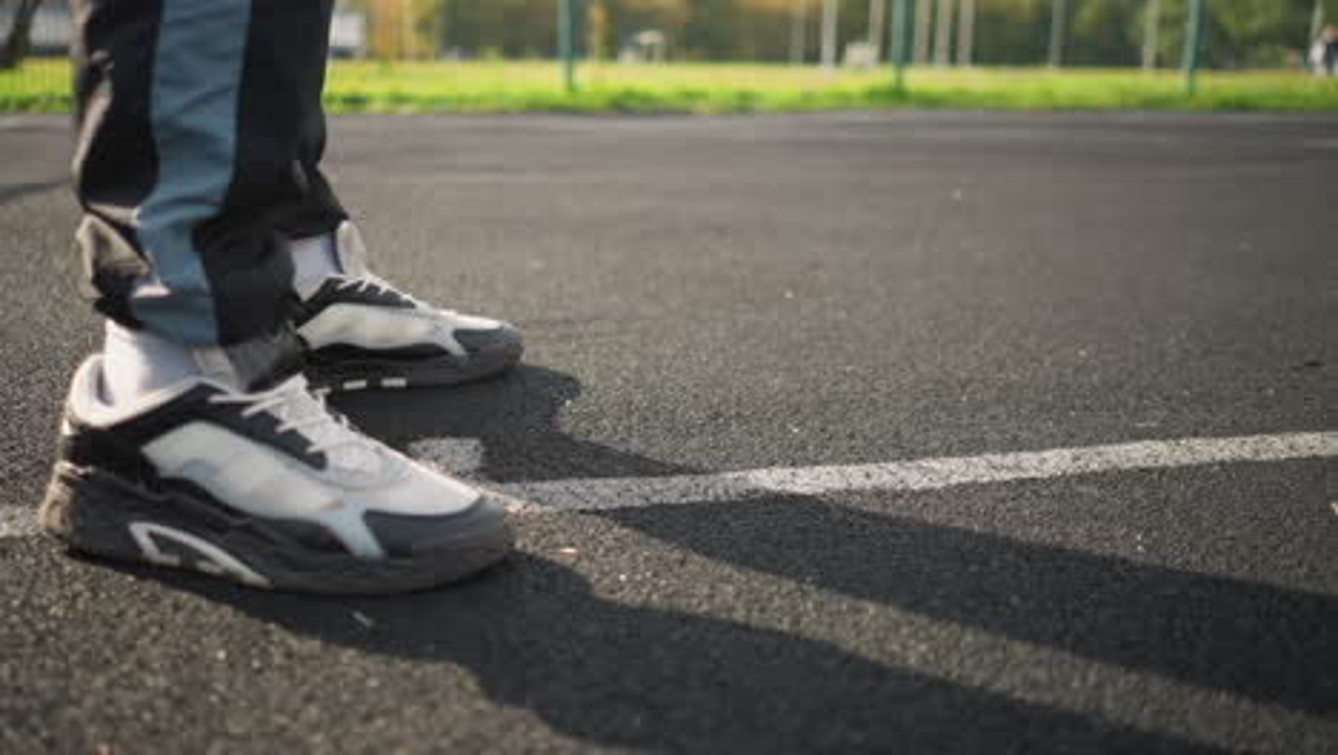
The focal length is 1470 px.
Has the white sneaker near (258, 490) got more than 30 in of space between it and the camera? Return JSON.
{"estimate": true}
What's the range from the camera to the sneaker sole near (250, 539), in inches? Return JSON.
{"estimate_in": 35.6}
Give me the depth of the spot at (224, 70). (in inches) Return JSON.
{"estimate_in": 33.5}
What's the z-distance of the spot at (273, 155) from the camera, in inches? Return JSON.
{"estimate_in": 34.7}
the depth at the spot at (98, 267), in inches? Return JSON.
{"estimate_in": 34.5}
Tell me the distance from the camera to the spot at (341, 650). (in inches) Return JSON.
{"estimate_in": 32.9}
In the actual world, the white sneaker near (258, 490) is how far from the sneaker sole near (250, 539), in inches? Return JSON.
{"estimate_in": 1.2}
